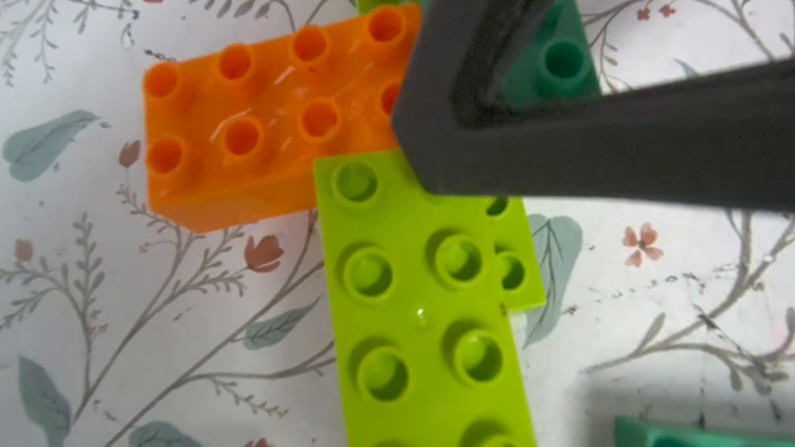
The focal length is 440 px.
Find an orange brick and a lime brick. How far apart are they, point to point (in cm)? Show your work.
Orange brick: pixel (265, 117), depth ≈ 9.5 cm
Lime brick: pixel (427, 354), depth ≈ 7.8 cm
Gap across the image ≈ 5.7 cm
Depth gap = 9.5 - 7.8 = 1.7 cm
Total distance = √(gap across the image² + depth gap²) = √(5.7² + 1.7²) = 5.9 cm
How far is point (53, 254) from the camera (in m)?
0.131
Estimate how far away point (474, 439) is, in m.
0.075
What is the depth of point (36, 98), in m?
0.143
